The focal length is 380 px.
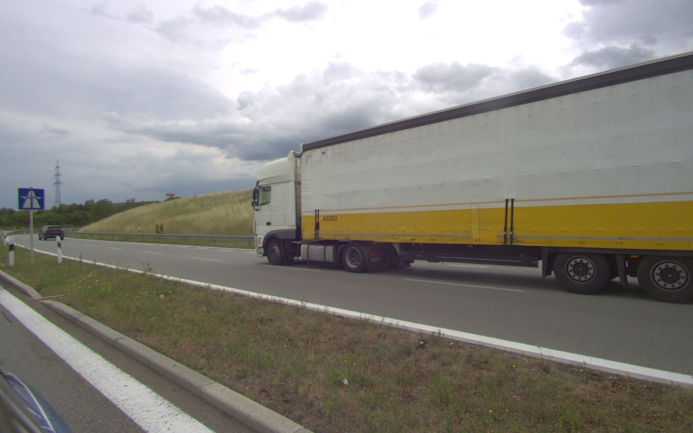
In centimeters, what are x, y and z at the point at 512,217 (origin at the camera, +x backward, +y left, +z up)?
(-809, -350, -2)

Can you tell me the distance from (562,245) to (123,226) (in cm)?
5499

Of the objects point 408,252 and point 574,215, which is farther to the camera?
point 408,252

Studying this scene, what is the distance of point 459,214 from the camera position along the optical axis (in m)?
8.86

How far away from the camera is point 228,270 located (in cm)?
1213

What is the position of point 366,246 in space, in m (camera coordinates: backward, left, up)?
(-10.72, -0.56, -0.82)

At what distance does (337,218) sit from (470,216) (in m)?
4.15

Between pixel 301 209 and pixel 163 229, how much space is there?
1252 inches

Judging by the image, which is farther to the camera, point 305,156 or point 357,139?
point 305,156

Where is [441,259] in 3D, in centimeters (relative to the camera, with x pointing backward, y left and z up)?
(-921, -228, -102)

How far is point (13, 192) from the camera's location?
46.4ft

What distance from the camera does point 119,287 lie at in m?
8.79

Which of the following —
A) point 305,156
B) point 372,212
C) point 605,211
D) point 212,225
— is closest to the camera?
point 605,211

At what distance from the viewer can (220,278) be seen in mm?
10097

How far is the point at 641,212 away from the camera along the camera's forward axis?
667 cm

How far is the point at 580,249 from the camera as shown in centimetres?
770

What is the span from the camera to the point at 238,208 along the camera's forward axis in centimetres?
4456

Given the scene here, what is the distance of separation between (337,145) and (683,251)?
8170mm

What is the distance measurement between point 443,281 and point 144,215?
5295 cm

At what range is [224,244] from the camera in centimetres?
2962

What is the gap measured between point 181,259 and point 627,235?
16338mm

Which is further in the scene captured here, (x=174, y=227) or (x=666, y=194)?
(x=174, y=227)

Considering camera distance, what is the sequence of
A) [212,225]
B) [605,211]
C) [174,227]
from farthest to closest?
1. [174,227]
2. [212,225]
3. [605,211]
